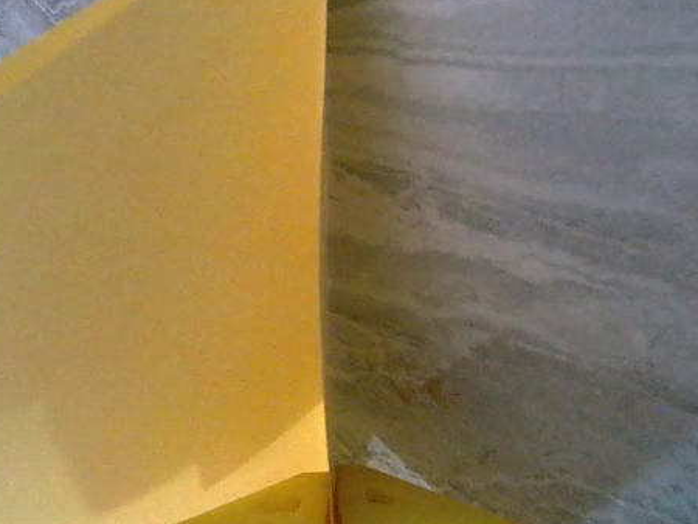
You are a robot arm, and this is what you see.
What's the range from the camera to the spot at (143, 417)? Reply in plain English.
=> 8.7 centimetres from the camera.
Determine the distance from the spot at (143, 417) to the spot at (90, 250). Reply in plain English.
=> Roughly 2.8 centimetres in a straight line.
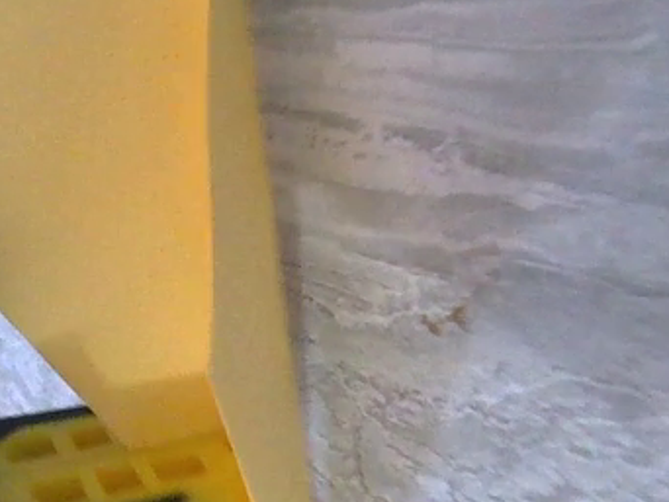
What's the range from the camera to the spot at (550, 254)? Reply in plain English.
=> 11.7 centimetres from the camera.
Determine the distance from the spot at (583, 292) to the spot at (448, 366). Reply in plain English.
=> Roughly 3.5 centimetres in a straight line.
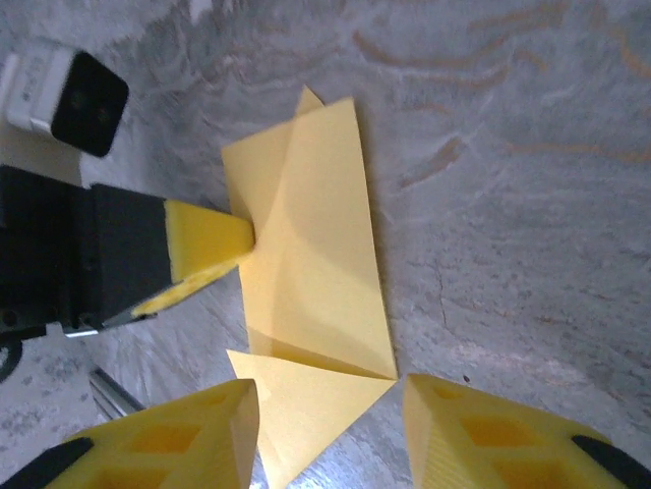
What's the range from the camera to the spot at (38, 144)? Reply in plain English.
=> 18.1 centimetres from the camera.
Determine the distance from the spot at (183, 358) to the spot at (38, 144). Reply in plain English.
=> Roughly 18.1 centimetres in a straight line.
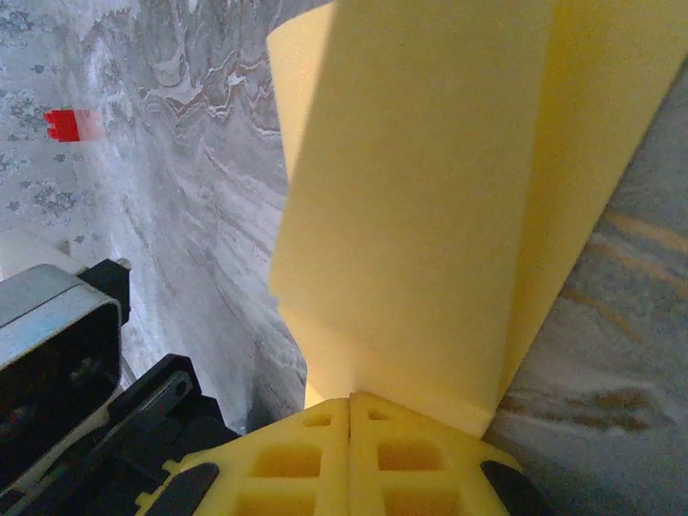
What's the range from the camera to the spot at (329, 411)? Reply in plain English.
=> 8.3 centimetres from the camera.
Determine the distance from the spot at (287, 72) to the spot at (20, 420). Reply in plain English.
=> Roughly 10.2 centimetres in a straight line.
